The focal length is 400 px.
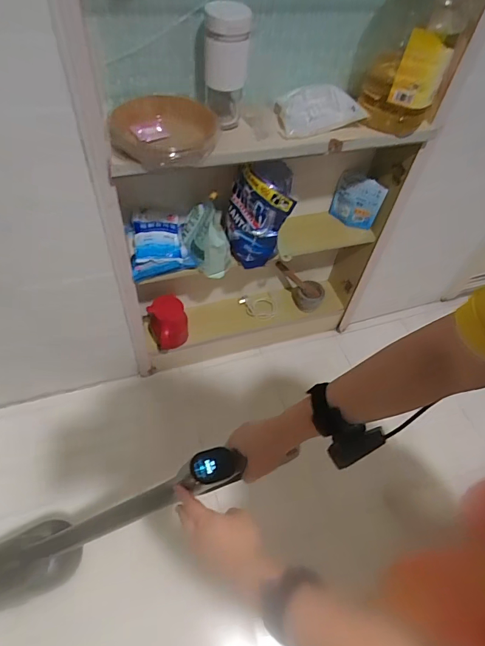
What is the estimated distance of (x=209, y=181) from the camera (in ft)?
3.00

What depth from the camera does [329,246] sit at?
1.15 m

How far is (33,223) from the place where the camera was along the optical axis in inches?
33.27

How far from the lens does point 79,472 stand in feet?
3.94

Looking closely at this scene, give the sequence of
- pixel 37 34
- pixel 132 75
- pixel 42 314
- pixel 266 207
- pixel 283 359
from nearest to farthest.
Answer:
pixel 37 34 < pixel 132 75 < pixel 266 207 < pixel 42 314 < pixel 283 359

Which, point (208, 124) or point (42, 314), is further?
point (42, 314)

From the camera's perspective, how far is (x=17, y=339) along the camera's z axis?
1126 millimetres

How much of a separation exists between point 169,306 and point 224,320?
0.24 m

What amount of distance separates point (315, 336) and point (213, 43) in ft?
3.38

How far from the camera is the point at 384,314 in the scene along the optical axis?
1562 millimetres

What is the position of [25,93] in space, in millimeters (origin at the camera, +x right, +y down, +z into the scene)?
(-343, -364, 636)

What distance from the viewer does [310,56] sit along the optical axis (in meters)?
0.84

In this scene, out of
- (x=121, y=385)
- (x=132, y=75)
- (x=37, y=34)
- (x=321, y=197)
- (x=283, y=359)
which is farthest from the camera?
(x=283, y=359)

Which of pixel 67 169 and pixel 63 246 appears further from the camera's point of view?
pixel 63 246

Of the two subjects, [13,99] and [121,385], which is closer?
[13,99]

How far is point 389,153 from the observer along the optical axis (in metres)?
1.01

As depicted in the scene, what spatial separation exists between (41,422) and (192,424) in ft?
1.51

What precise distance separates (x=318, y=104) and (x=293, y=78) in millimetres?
97

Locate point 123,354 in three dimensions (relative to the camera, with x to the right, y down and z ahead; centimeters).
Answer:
(-38.1, 10.0, 129.1)

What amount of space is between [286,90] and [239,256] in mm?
394

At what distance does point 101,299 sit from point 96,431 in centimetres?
46.3

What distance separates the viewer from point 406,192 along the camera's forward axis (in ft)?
3.46

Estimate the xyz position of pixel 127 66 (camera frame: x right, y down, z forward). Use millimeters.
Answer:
(-215, -479, 751)
